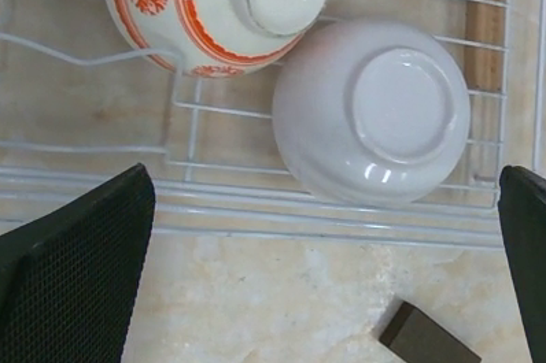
**Question:** With the gripper camera view in mind, would the white bowl near 371,102 be wider than 200 millimeters?
**Answer:** no

**Question:** With the wrist camera held in place, toward which side should the white bowl near 371,102 be moved to centre it horizontally in the image?
**Answer:** left

